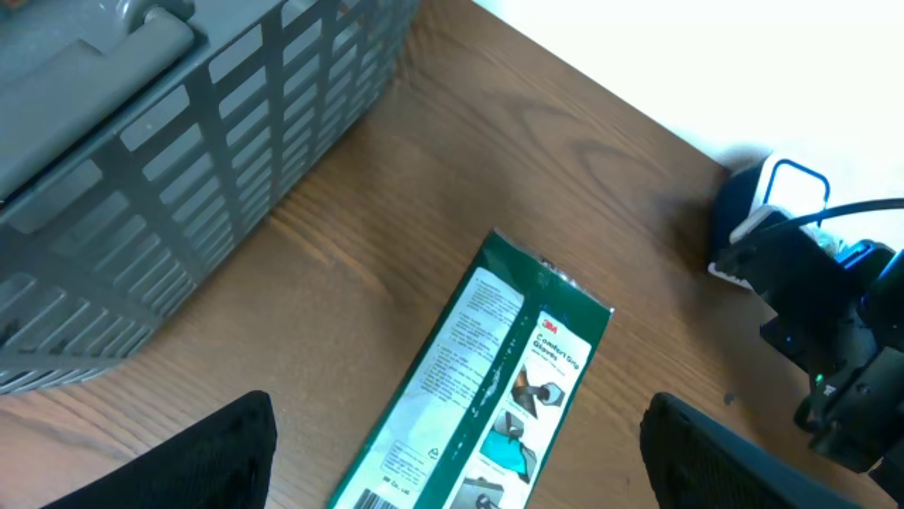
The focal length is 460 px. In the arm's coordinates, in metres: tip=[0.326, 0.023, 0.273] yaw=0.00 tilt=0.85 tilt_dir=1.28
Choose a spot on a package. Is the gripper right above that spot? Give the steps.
Package: at (454, 454)
Spot straight below the gripper: (339, 420)
Offset right in the image ≈ 0.087 m
Offset up in the image ≈ -0.024 m
Image right, in the arm's axes = (cos(yaw), sin(yaw)) = (cos(0.00), sin(0.00)) = (1.000, 0.000)
Image up, in the arm's axes = (-sin(yaw), cos(yaw)) = (0.000, 1.000)
Move = offset right · image right + offset up · image up = 0.087 · (1.000, 0.000) + (-0.024) · (0.000, 1.000) = (0.087, -0.024) m
Goal = tip + move = (0.326, 0.023) + (0.087, -0.024) = (0.413, -0.001) m
Length of the move = √(0.087² + (-0.024)²) = 0.090 m
Lined up (within 0.02 m)? 0.090 ≥ 0.02, so no
